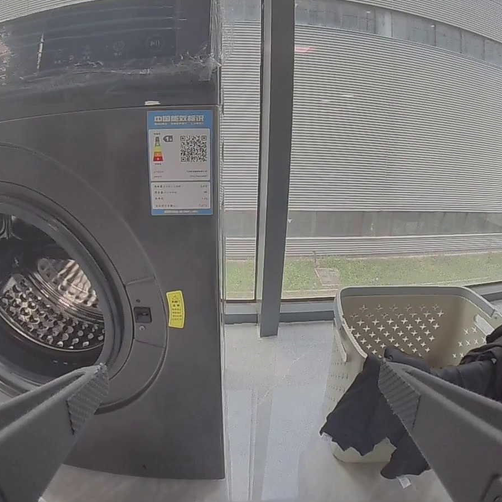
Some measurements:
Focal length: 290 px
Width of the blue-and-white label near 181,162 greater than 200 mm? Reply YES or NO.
NO
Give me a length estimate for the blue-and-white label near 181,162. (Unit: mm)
109
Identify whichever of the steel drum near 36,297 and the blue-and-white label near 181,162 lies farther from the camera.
steel drum
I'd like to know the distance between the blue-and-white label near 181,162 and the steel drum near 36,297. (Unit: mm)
400
